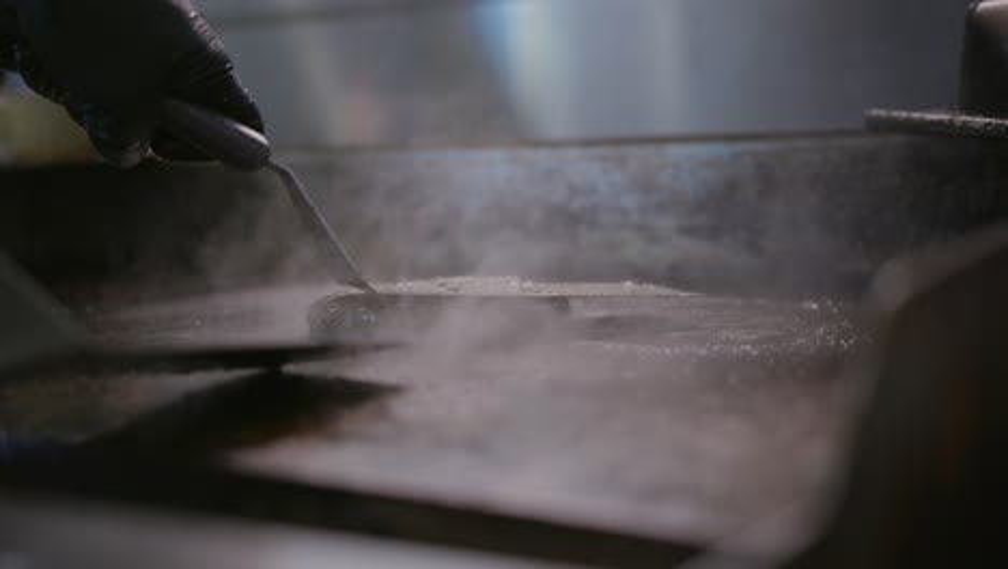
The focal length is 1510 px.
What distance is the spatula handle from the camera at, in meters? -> 1.20
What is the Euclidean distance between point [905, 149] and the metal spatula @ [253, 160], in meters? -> 0.58
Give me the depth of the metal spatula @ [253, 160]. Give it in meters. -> 1.21
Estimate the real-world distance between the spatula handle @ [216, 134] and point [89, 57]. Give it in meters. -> 0.13
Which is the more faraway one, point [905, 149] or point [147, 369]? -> point [905, 149]
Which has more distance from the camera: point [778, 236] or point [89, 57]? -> point [778, 236]
